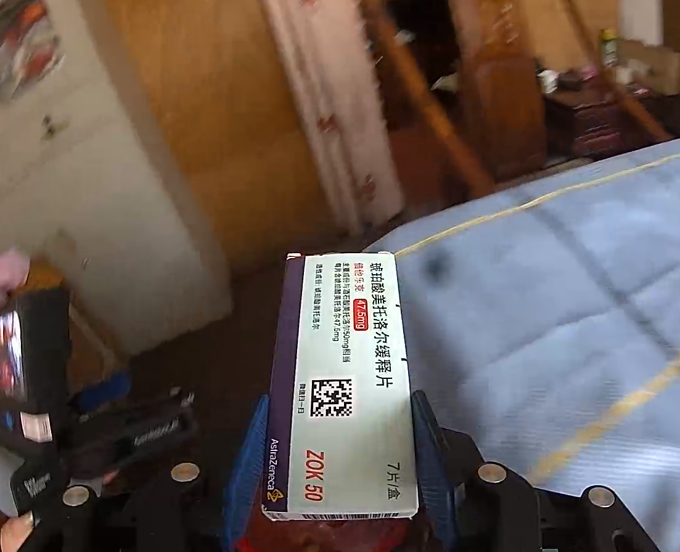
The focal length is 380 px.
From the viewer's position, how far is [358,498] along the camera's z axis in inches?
3.63

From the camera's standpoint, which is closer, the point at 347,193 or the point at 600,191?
the point at 600,191

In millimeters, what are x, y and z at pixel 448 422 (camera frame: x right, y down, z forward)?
(51, 68, 164)

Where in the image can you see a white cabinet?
(31, 132)

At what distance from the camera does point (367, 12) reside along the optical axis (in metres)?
0.556

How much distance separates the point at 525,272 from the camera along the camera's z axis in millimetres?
212

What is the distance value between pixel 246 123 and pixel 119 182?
589 millimetres

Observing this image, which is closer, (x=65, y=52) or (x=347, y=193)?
(x=65, y=52)

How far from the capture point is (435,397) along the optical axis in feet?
0.581

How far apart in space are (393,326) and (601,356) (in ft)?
0.394

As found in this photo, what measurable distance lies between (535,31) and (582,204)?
1864mm

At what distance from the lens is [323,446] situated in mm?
104

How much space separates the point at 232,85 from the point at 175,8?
1.304 ft

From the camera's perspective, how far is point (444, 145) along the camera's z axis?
546 millimetres

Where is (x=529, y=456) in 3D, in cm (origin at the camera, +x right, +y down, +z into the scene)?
(8.1, 7.5, 13.4)

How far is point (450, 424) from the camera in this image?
0.533ft

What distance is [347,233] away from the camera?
1.780m

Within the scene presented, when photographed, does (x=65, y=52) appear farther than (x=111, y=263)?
No
